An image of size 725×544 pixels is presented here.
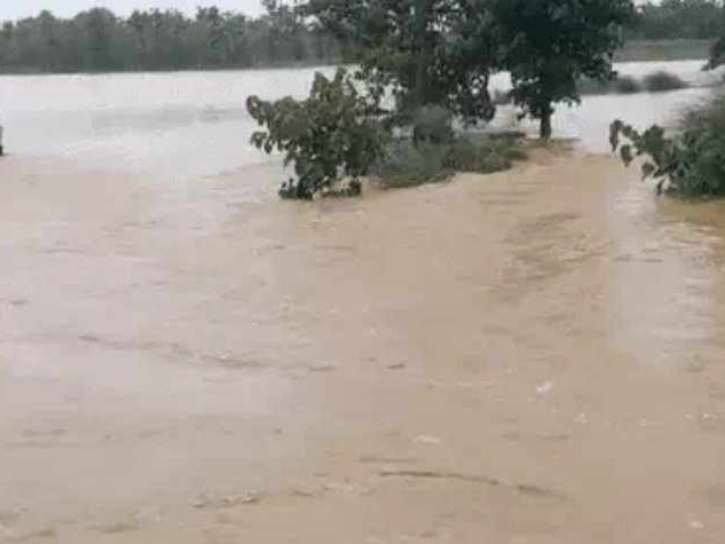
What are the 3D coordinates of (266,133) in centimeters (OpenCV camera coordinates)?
(-132, -190, 2036)

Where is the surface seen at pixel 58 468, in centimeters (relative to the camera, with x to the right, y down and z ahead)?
(-130, 84, 635)

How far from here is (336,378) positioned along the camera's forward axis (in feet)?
26.2

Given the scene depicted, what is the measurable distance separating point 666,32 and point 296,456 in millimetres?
44958

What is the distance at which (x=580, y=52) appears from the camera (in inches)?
1018

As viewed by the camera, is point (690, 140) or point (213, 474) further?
point (690, 140)

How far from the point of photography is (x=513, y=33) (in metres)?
25.2

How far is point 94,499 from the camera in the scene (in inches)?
230

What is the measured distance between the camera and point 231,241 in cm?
1523

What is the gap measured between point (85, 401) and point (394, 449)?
2.05 m

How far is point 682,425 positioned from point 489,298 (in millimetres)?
3883

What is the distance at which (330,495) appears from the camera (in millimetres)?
5781

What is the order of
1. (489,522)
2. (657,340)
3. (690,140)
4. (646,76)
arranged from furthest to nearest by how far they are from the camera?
(646,76), (690,140), (657,340), (489,522)

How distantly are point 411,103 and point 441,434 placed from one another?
19.2 meters

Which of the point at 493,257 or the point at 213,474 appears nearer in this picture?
the point at 213,474

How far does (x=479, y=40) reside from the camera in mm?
25188

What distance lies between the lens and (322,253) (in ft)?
45.1

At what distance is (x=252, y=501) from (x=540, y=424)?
1553 mm

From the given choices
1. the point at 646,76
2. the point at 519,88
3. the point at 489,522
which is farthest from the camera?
the point at 646,76

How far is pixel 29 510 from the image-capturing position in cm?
576

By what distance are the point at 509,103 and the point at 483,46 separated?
4.09m

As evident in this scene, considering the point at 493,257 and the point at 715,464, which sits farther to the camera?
the point at 493,257

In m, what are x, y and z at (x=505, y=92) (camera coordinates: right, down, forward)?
(2.74, -3.44, 28.41)
